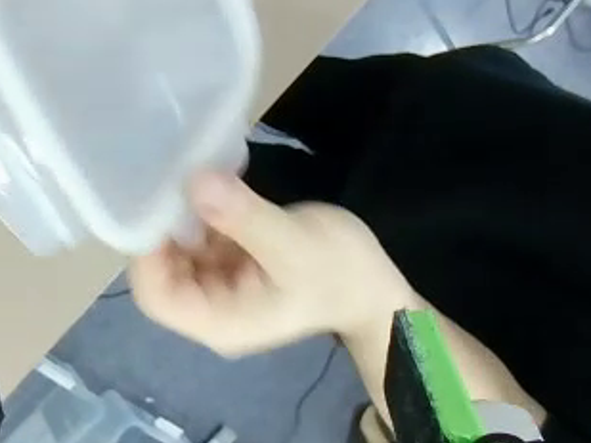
**What's the range from the camera to the surface at 318,365?**
~84.3 inches

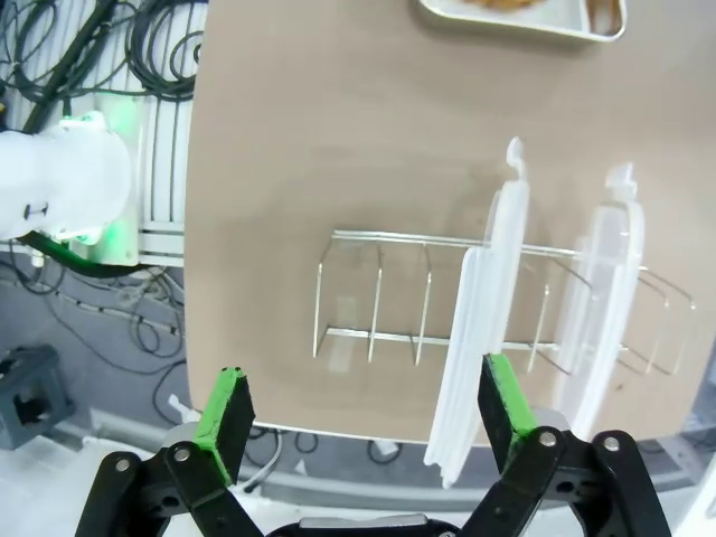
**What's the range from the camera to the steel tub at 526,28?**
~11.1 inches

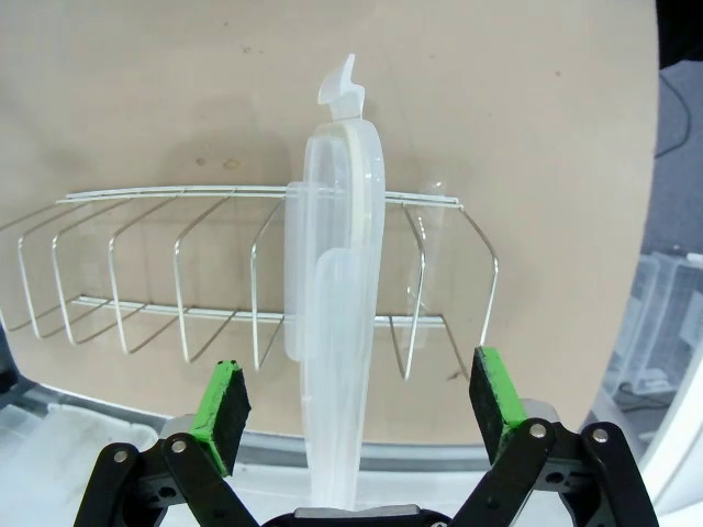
**What's the range from the camera to the surface at 376,456?**
~57.9 inches

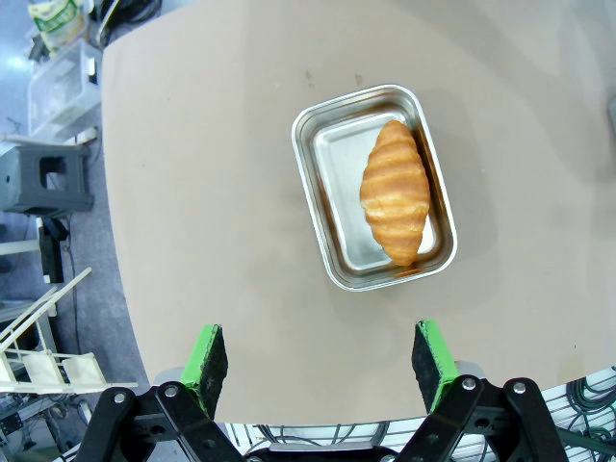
**What's the range from the camera to the container at 337,163?**
~14.8 inches

